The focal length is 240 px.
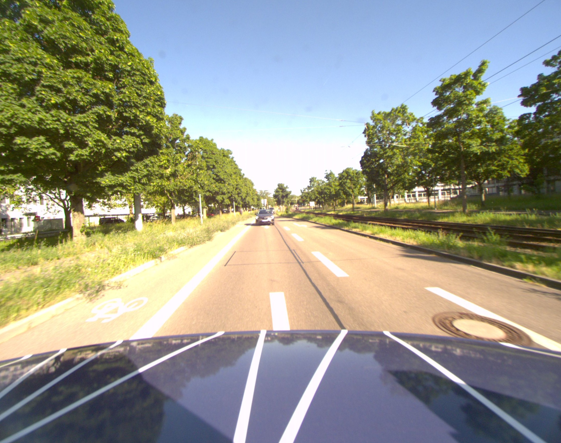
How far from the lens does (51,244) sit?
1697cm

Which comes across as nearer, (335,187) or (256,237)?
(256,237)

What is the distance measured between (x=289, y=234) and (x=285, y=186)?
144 ft

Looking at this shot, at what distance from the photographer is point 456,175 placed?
37.4 m

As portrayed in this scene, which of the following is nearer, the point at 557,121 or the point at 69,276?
the point at 69,276

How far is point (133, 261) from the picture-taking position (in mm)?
6589

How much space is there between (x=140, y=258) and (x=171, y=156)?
55.7 ft

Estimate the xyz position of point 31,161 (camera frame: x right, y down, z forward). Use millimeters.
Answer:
(-9213, -2215, 8106)

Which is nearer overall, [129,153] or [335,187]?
[129,153]

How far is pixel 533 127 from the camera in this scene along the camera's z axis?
22.4 m

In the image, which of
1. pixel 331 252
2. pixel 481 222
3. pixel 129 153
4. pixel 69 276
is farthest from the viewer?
pixel 481 222

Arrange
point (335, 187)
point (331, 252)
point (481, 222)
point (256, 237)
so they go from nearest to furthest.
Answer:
point (331, 252), point (256, 237), point (481, 222), point (335, 187)

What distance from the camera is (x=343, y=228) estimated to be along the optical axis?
15.9 meters

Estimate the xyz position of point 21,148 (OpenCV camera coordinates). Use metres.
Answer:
(-8.36, -2.33, 7.01)

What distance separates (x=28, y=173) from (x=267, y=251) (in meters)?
9.83

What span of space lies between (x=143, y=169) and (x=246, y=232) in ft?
26.2

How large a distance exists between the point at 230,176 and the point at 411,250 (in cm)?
2825

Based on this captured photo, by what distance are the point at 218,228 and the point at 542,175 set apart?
2132 inches

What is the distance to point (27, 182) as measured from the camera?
8403mm

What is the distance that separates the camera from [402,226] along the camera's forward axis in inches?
714

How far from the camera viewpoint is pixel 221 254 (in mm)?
8909

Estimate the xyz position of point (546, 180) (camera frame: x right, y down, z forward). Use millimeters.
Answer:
(43370, -6804, 42330)

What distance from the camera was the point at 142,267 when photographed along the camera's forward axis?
646 cm
